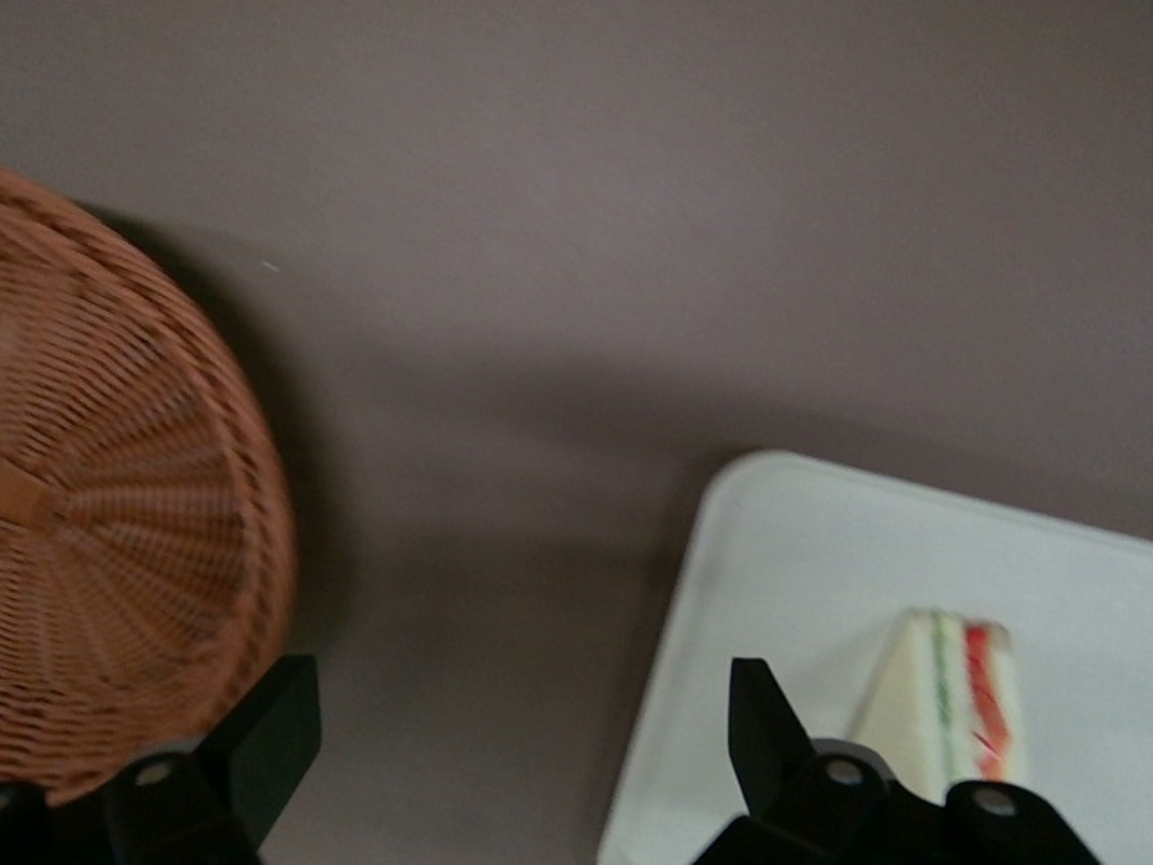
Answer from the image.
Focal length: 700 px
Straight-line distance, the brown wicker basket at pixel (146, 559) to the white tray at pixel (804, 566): 13 inches.
